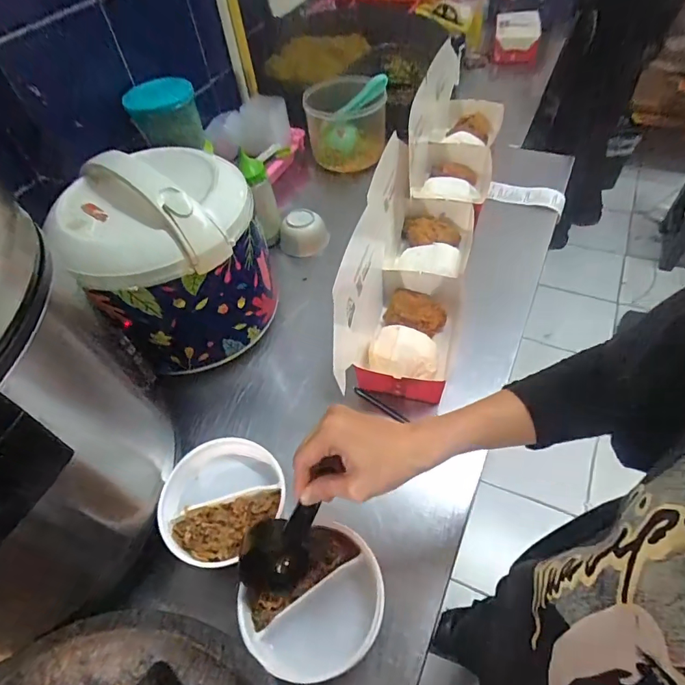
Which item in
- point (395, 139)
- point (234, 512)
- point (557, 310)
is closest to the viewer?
point (234, 512)

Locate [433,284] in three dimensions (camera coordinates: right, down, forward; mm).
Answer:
(135, -87, 679)

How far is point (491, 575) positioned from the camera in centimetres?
127.0

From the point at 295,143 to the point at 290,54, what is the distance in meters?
0.30

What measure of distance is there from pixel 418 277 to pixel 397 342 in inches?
5.21

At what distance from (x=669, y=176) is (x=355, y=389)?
2297 mm

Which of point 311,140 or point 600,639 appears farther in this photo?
point 311,140

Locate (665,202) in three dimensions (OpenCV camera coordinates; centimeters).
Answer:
(147.2, -63.9, 207.7)

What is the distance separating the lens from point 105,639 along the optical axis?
0.39m

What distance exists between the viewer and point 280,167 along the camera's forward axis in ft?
3.04

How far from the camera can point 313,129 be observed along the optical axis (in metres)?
0.93

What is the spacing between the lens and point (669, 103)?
1932 mm

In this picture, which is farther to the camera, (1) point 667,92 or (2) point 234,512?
(1) point 667,92

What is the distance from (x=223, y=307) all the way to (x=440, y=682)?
3.519 ft

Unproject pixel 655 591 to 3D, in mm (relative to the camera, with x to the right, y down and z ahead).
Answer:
(145, 115, 211)

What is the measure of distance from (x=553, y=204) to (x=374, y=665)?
76.8 centimetres

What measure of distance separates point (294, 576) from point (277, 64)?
44.42 inches

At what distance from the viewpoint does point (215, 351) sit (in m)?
0.62

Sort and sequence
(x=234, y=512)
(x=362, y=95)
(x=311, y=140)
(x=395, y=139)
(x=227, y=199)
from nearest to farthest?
1. (x=234, y=512)
2. (x=227, y=199)
3. (x=395, y=139)
4. (x=362, y=95)
5. (x=311, y=140)

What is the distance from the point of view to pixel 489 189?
2.875ft

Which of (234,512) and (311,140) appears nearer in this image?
(234,512)

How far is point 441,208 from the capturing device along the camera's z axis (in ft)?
2.54

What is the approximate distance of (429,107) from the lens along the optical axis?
967 millimetres
